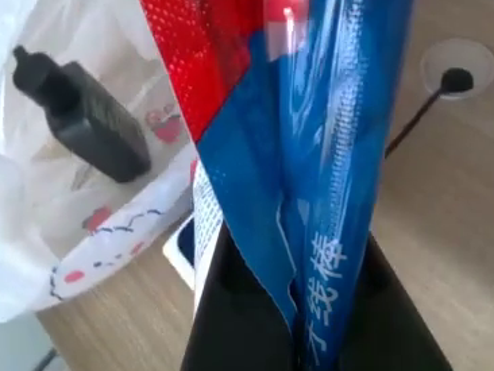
What's the range from the camera to the bag at (26, 225)?
Roughly 39.5 cm
Hey, how wide's the bottle?
Roughly 5.3 cm
Give the true size of the bottle along its longest axis.
Roughly 14.1 cm
